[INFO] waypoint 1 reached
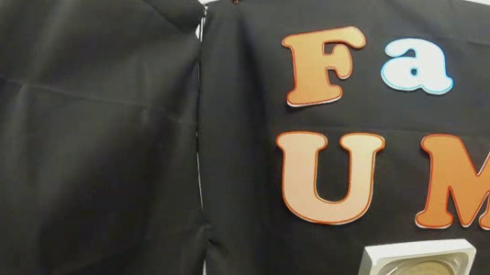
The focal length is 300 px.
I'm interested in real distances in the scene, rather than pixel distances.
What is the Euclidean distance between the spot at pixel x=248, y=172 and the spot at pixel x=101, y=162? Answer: Approximately 50.8 centimetres.
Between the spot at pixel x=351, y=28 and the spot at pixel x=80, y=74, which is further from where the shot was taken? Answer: The spot at pixel x=351, y=28 is the farther one.
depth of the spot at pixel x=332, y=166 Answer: It's about 84.2 centimetres away.
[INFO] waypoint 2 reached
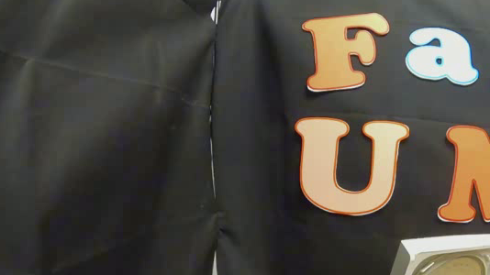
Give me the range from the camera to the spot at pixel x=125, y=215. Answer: About 56.6 centimetres from the camera.
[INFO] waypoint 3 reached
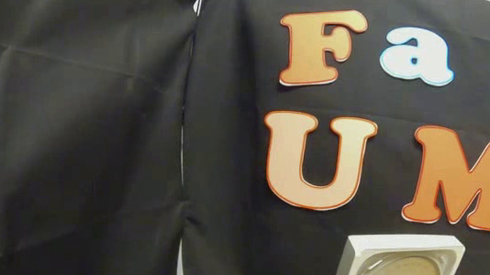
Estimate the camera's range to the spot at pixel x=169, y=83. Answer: Approximately 88.8 centimetres.
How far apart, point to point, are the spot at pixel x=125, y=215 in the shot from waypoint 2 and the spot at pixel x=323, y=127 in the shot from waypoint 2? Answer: Estimated: 60.3 centimetres.
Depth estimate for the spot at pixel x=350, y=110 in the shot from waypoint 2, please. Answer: Close to 81.7 centimetres.
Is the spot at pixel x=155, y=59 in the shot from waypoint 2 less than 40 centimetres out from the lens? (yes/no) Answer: no
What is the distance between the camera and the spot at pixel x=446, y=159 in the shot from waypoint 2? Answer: About 66.4 centimetres from the camera.
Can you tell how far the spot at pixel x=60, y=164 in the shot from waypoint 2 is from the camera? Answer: Maybe 43.3 centimetres.
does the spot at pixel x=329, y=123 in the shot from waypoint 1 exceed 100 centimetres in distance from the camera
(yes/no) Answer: no
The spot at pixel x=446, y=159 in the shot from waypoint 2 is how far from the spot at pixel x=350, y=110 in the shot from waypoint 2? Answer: Just about 32.1 centimetres.
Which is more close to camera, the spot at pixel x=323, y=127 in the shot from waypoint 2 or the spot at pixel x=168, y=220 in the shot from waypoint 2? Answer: It looks like the spot at pixel x=168, y=220 in the shot from waypoint 2 is nearer.
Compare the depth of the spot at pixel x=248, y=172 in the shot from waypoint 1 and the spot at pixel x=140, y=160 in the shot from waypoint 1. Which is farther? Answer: My answer is the spot at pixel x=248, y=172 in the shot from waypoint 1.
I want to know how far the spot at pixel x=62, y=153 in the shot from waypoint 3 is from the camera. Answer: I'd estimate 50.3 centimetres.
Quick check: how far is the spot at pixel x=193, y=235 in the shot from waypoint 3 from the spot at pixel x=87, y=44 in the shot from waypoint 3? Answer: 72.7 centimetres or so.
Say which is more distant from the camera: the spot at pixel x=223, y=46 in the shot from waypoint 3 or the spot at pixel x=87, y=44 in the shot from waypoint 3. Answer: The spot at pixel x=223, y=46 in the shot from waypoint 3 is further away.
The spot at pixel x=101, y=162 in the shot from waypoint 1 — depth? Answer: The depth is 59.0 centimetres.
